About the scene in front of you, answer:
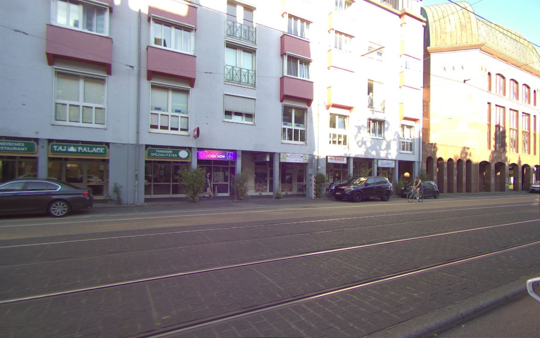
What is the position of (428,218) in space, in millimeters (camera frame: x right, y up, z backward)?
(5462, -1579, -9686)

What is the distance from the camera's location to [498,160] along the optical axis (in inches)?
1393

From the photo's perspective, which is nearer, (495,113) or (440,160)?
(440,160)

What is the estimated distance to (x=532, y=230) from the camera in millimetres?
7518

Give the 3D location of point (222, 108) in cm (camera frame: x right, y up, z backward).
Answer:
(-304, 371, -1704)

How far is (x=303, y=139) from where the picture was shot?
20245 mm

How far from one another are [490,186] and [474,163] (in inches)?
188

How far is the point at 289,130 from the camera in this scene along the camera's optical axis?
77.5ft

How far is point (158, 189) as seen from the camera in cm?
1806

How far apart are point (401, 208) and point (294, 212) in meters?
4.86

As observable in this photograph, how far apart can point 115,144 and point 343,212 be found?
11.7 m

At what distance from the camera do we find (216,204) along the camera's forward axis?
50.9 feet

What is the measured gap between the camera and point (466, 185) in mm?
31430

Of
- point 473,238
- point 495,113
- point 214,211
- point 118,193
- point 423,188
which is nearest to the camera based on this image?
point 473,238

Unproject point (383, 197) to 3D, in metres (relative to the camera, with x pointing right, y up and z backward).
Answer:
(8.05, -1.83, -20.03)

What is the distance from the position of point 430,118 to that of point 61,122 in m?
35.0

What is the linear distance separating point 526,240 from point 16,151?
731 inches

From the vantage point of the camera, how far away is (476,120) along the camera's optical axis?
105 feet

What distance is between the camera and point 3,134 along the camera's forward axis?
479 inches

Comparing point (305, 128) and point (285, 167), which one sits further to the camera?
point (285, 167)

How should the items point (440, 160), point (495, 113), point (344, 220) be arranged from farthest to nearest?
point (495, 113) > point (440, 160) > point (344, 220)

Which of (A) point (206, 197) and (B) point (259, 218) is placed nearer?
(B) point (259, 218)

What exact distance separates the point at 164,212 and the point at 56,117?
23.8 feet
